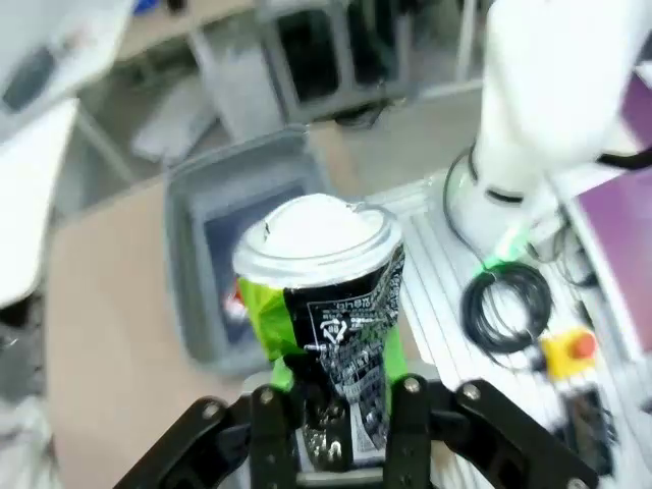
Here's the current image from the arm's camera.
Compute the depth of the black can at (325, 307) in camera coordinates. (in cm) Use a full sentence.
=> The estimated depth of the black can at (325, 307) from the camera is 10.9 cm.
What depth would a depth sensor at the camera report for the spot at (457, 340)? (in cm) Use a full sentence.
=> Measured from the camera, the spot at (457, 340) is 56.2 cm away.
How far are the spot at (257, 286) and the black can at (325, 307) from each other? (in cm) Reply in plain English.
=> Straight-line distance, the spot at (257, 286) to the black can at (325, 307): 2.2 cm.
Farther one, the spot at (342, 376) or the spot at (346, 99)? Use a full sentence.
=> Depth comparison of the spot at (342, 376) and the spot at (346, 99): the farther is the spot at (346, 99).
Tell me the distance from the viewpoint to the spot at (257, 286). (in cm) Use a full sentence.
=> The spot at (257, 286) has a depth from the camera of 11.2 cm.
